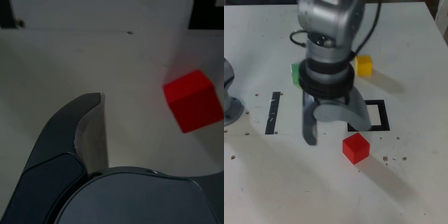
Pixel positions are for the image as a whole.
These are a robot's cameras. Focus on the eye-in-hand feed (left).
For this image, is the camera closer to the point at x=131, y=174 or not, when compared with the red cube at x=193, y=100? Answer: Yes
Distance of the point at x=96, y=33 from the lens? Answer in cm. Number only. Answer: 18
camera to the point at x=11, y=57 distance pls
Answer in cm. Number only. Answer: 20
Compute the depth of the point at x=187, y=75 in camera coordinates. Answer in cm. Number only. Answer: 19
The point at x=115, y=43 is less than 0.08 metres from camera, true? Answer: No
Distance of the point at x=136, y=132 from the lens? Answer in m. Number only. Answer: 0.24
